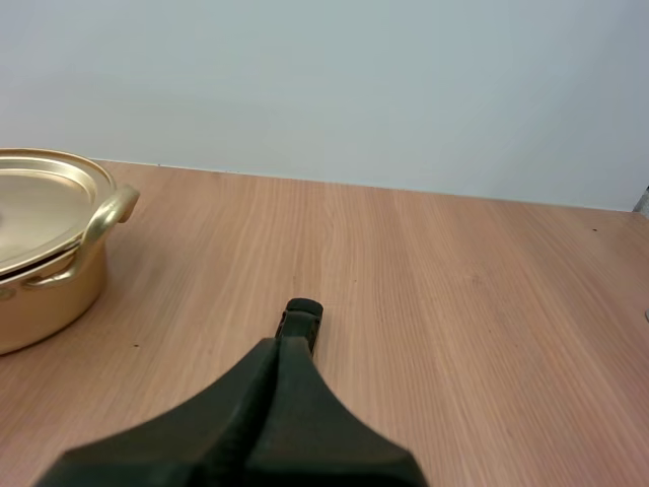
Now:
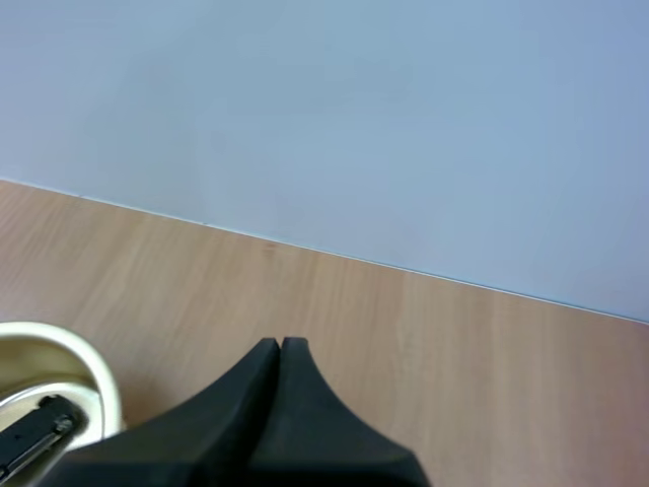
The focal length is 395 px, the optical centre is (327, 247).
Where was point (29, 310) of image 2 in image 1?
out of view
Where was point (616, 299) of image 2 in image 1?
[470, 179]
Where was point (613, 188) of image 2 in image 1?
[437, 70]
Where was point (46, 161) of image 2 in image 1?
[16, 112]
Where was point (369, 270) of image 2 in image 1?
[297, 182]
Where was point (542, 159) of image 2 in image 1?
[393, 52]
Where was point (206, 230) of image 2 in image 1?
[160, 167]
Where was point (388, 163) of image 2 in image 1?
[302, 70]
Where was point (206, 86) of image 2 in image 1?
[176, 16]
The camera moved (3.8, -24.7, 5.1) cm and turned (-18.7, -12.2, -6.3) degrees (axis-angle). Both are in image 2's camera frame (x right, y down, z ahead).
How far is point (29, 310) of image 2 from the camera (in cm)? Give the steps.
In image 1: out of view, so can't triangulate
Estimated depth ≈ 33.6 cm
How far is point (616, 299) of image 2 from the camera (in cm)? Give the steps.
In image 1: (470, 179)
Lens distortion: small
With the camera's turn undone = (470, 179) rotated by (18.7, 12.2, 6.3) degrees = (618, 41)
Shift in y = 41 − 299 = -258 px
Pixels from centre = 41 − 247 = -206 px
Depth = (focal length × move down − pixels from centre × move ahead) / shift = (395 × (-24.7) − (-206) × 5.1) / (-258) = (-9756.5 − (-1050.6)) / (-258) = -8705.9 / (-258) = 33.7 cm
